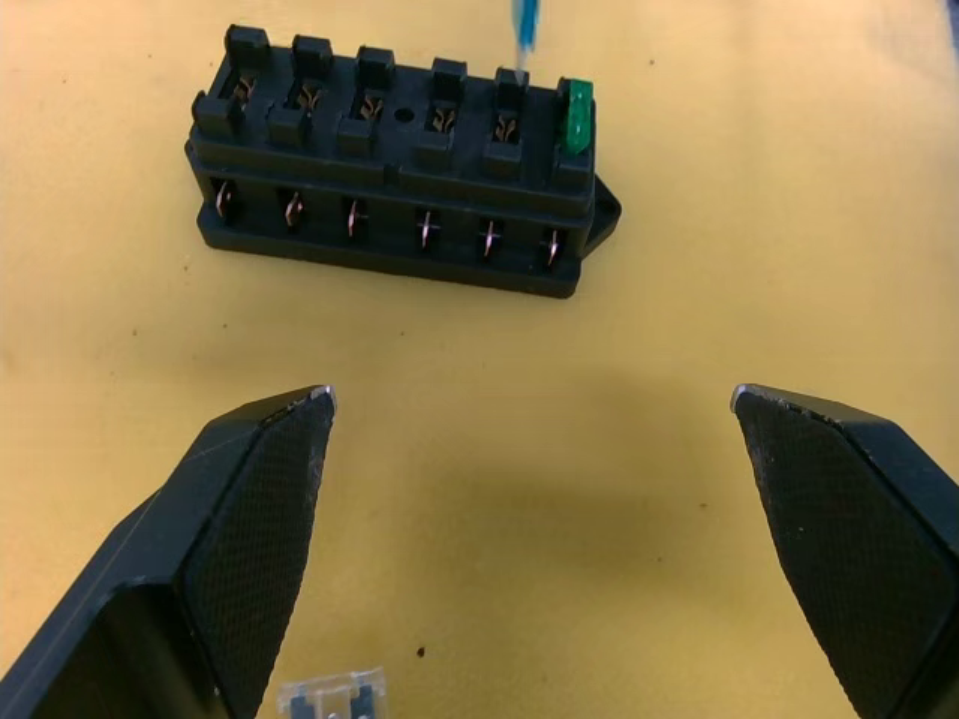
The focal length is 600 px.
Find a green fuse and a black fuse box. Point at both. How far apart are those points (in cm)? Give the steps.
Green fuse: pixel (580, 90), depth ~ 12.9 cm
Black fuse box: pixel (364, 161), depth ~ 12.6 cm
Gap in the image plane ~ 4.9 cm
Depth gap = 12.9 - 12.6 = 0.3 cm
Distance = sqrt(gap in the image plane**2 + depth gap**2) = sqrt(4.9**2 + 0.3**2) = 4.9 cm
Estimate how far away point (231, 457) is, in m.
0.069
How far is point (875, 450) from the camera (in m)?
0.070
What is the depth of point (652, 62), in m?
0.188
